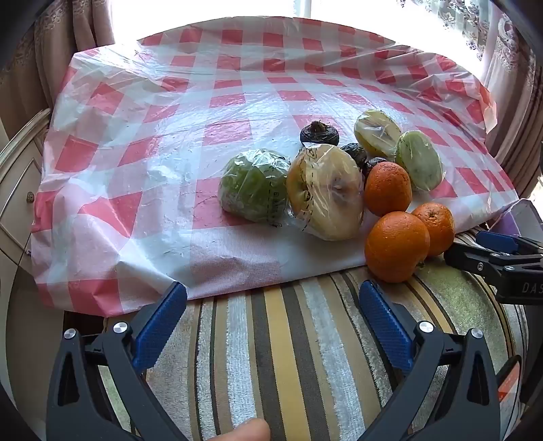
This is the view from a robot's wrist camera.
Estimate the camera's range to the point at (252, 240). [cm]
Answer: 13.9
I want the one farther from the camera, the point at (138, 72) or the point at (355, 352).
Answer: point at (138, 72)
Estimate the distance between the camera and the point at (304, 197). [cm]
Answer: 10.8
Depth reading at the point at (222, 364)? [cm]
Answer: 8.9
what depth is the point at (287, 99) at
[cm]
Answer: 28.8
